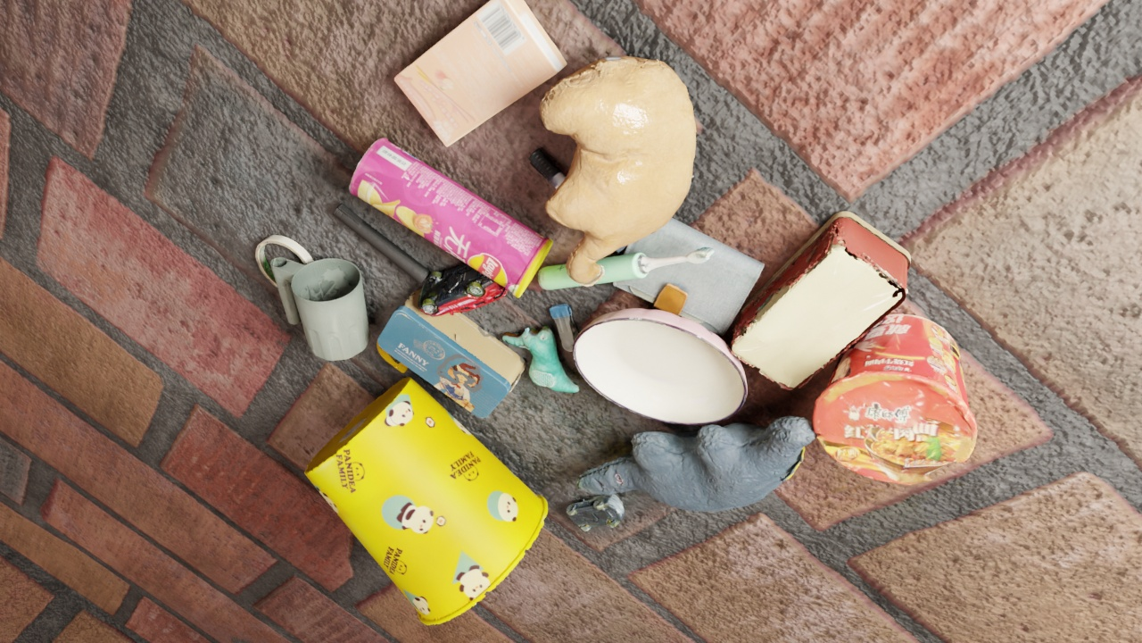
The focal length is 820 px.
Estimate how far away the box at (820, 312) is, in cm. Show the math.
Opposite edges: (890, 238), (758, 373)
Actual size ≈ 17.6 cm
Apparent size = √((890 − 758)² + (373 − 238)²) = 189 px
Depth = focal length × actual size ÷ apparent size = 820 × 17.6 ÷ 189 = 76.4 cm
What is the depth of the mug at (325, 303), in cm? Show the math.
Opposite edges: (327, 258), (326, 361)
Actual size ≈ 13.0 cm
Apparent size = √((327 − 326)² + (361 − 258)²) = 103 px
Depth = focal length × actual size ÷ apparent size = 820 × 13.0 ÷ 103 = 103.5 cm
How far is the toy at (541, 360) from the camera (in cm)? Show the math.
Opposite edges: (527, 327), (557, 391)
Actual size ≈ 8.5 cm
Apparent size = √((557 − 527)² + (391 − 327)²) = 71 px
Depth = focal length × actual size ÷ apparent size = 820 × 8.5 ÷ 71 = 98.2 cm
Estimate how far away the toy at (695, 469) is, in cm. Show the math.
Opposite edges: (577, 481), (802, 458)
Actual size ≈ 25.7 cm
Apparent size = √((802 − 577)² + (481 − 458)²) = 226 px
Depth = focal length × actual size ÷ apparent size = 820 × 25.7 ÷ 226 = 93.2 cm
